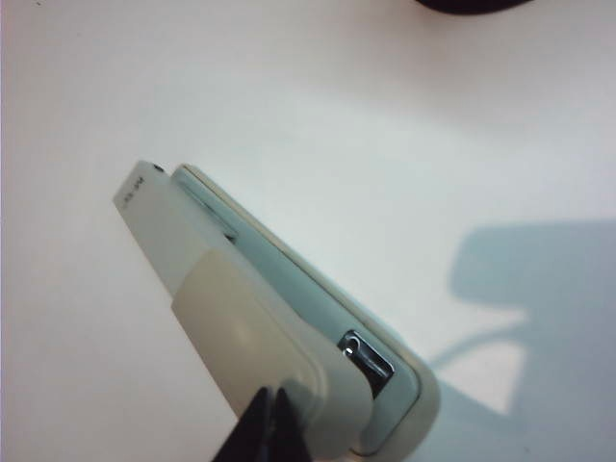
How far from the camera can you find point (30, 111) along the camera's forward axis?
32.0cm

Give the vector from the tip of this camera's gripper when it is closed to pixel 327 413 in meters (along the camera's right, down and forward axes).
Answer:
(0.012, 0.008, 0.011)

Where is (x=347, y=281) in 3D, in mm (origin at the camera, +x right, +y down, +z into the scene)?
(13, 20, 167)

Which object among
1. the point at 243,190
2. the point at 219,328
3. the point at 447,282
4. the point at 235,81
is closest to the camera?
the point at 219,328

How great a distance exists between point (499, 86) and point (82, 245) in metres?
0.23

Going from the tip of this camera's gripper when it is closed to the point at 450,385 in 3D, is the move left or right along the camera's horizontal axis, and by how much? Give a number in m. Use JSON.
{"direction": "right", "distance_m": 0.053}

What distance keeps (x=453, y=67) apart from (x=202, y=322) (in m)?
0.13

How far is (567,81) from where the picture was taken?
0.15 m

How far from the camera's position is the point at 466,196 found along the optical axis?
0.15 meters

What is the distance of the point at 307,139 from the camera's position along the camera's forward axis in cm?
19.4

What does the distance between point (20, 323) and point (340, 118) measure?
0.23m

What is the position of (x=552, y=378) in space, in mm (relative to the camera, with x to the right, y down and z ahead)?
(70, 44, 129)

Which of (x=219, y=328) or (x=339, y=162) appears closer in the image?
(x=219, y=328)

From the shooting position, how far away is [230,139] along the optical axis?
0.710 ft

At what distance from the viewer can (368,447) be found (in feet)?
0.47

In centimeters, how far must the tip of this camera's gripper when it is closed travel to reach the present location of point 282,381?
1.3

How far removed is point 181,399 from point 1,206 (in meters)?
0.22

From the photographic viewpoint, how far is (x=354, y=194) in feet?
0.58

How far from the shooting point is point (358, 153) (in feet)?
0.59

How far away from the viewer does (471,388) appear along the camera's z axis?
0.14 meters

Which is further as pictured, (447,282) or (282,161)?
(282,161)

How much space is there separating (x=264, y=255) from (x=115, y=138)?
145 mm

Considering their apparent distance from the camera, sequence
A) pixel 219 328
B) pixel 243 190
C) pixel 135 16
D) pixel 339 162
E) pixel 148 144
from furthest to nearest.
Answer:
pixel 135 16 > pixel 148 144 > pixel 243 190 > pixel 339 162 > pixel 219 328

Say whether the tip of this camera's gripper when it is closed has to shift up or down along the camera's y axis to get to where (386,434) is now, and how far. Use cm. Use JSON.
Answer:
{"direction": "down", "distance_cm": 2.9}

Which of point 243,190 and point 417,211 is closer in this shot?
point 417,211

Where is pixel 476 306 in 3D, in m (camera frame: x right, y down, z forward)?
(0.054, 0.025, 0.144)

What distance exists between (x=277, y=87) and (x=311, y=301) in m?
0.11
